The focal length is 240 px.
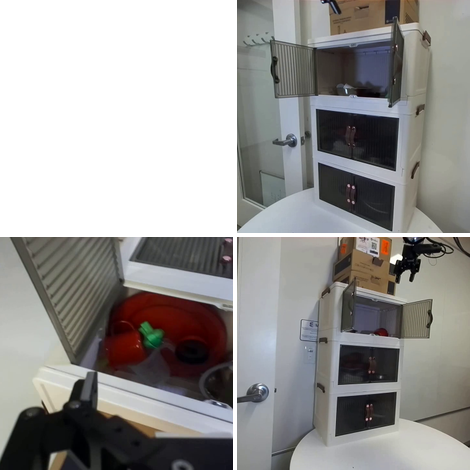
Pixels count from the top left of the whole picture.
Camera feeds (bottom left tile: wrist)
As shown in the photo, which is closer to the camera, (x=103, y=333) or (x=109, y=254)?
(x=109, y=254)

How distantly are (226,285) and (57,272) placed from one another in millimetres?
302

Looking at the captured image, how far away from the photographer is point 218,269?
45.4 centimetres

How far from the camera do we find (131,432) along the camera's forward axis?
3.54 inches

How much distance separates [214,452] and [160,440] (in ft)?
0.07

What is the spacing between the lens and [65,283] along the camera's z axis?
0.30 meters

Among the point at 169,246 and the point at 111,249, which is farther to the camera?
the point at 169,246

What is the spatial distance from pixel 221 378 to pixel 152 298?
0.24 metres

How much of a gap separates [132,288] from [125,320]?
0.256 ft

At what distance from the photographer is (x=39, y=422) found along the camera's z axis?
102mm

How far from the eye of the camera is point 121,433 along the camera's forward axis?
8.9 cm

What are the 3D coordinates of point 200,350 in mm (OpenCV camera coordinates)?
(184, -6, 515)

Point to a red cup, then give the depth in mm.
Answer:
(124, 348), 531 mm

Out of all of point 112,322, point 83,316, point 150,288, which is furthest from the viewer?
point 112,322

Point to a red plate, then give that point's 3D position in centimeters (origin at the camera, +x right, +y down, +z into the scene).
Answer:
(168, 314), at (10.8, -8.1, 49.5)

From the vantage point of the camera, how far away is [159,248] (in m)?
0.50

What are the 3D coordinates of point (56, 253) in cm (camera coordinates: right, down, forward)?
(-6.9, -11.6, 27.5)

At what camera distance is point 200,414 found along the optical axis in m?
0.28

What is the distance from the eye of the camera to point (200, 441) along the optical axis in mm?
95
